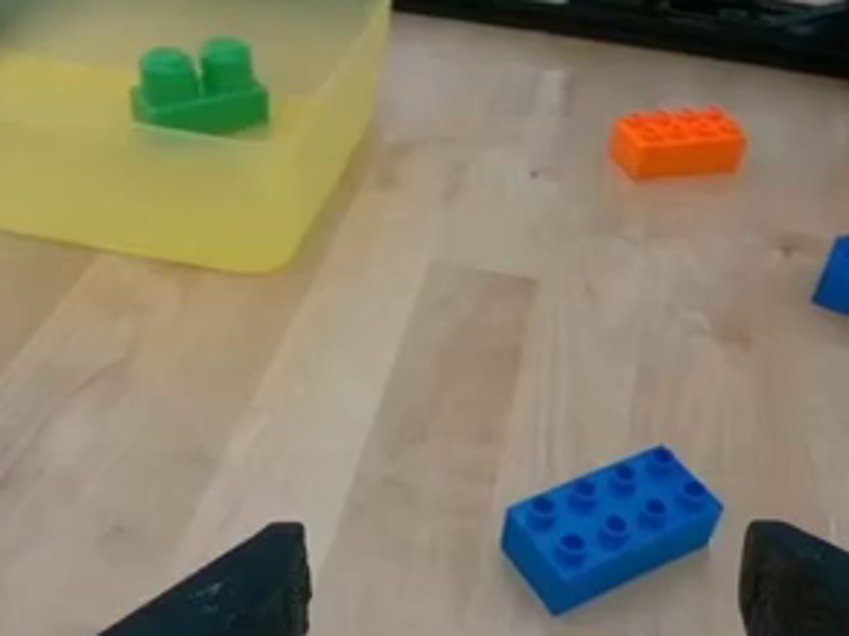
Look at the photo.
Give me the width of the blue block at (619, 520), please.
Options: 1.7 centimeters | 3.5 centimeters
3.5 centimeters

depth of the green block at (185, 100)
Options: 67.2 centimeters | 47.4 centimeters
47.4 centimeters

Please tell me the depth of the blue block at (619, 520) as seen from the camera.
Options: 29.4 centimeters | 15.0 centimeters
29.4 centimeters

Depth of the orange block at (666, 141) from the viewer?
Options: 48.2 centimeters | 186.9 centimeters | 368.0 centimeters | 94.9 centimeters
48.2 centimeters

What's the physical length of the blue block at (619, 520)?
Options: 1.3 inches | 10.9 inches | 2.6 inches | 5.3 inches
2.6 inches

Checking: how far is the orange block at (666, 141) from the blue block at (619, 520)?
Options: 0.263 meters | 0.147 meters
0.263 meters

